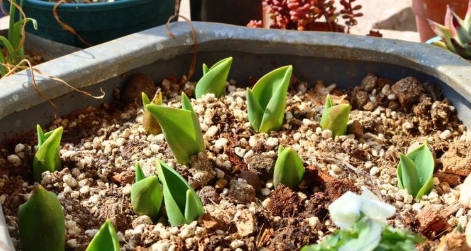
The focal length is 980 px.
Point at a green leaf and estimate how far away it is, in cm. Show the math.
Pixel: (178, 196)
Edge pixels: (159, 159), (191, 221)
Apparent span = √((191 - 159)² + (221 - 159)²) = 70 px
Physical span ≈ 6.1 cm
Distance from the camera = focal length · physical span / apparent span = 980 · 6.1 / 70 = 85.4 cm
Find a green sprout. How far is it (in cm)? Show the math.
Pixel: (179, 129)
Edge pixels: (168, 106), (193, 154)
Apparent span = √((193 - 168)² + (154 - 106)²) = 54 px
Physical span ≈ 5.1 cm
Distance from the camera = focal length · physical span / apparent span = 980 · 5.1 / 54 = 92.6 cm
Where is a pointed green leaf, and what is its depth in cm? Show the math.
Pixel: (270, 98)
Edge pixels: (260, 132), (281, 67)
Apparent span = √((281 - 260)² + (132 - 67)²) = 68 px
Physical span ≈ 7.0 cm
Distance from the camera = focal length · physical span / apparent span = 980 · 7.0 / 68 = 100.9 cm
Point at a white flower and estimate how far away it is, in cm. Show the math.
Pixel: (358, 207)
Edge pixels: (328, 210), (394, 207)
Apparent span = √((394 - 328)² + (210 - 207)²) = 66 px
Physical span ≈ 4.6 cm
Distance from the camera = focal length · physical span / apparent span = 980 · 4.6 / 66 = 68.3 cm
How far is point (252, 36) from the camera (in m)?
1.09
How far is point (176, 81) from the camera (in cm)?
112.4
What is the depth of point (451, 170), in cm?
96.5
